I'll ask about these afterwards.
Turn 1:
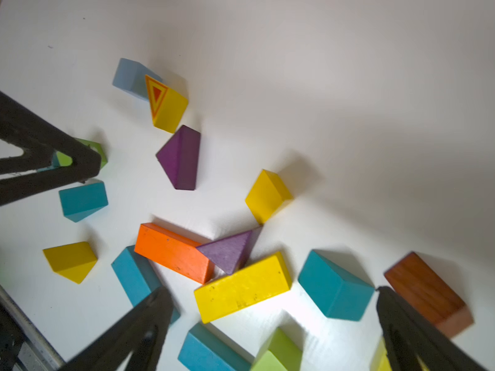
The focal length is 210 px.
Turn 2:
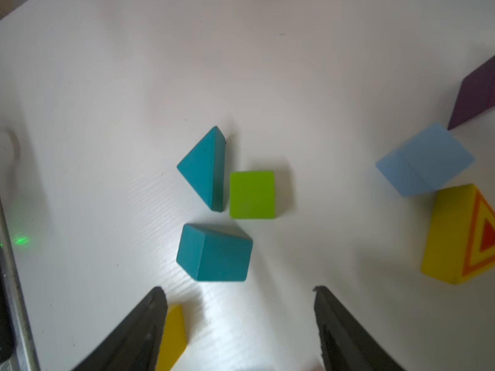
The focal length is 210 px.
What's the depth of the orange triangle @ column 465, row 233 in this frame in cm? 12.6
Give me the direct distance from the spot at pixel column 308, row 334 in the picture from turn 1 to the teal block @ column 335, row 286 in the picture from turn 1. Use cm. 6.0
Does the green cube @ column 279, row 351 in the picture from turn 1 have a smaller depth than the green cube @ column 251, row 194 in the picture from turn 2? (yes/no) No
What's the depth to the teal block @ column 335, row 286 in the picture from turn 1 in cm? 14.9
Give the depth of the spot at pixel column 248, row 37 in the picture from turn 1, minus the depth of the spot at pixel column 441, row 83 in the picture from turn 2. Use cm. 5.4
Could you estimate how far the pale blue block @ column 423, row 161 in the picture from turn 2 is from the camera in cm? 13.3
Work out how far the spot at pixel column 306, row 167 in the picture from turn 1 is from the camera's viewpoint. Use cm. 18.7
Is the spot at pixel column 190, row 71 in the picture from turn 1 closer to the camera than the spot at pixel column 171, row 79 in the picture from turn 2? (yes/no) No
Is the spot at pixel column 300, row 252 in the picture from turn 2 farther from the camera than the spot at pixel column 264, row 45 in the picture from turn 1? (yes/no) No
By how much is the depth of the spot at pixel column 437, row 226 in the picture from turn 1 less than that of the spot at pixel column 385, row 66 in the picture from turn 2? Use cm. 2.3
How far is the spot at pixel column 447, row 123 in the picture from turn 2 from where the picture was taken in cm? 16.0
